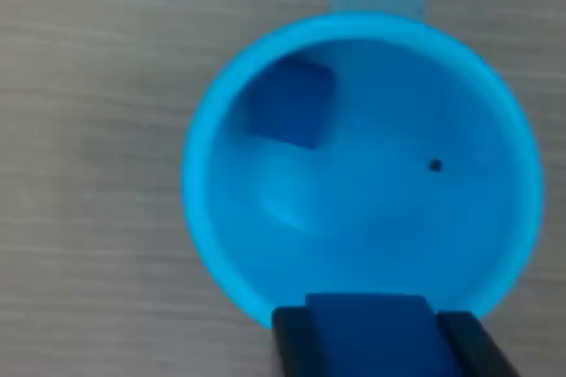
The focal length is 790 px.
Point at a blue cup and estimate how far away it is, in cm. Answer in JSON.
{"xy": [363, 158], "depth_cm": 29.1}
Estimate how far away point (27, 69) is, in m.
0.306
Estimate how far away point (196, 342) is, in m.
0.319
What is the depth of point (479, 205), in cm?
24.9
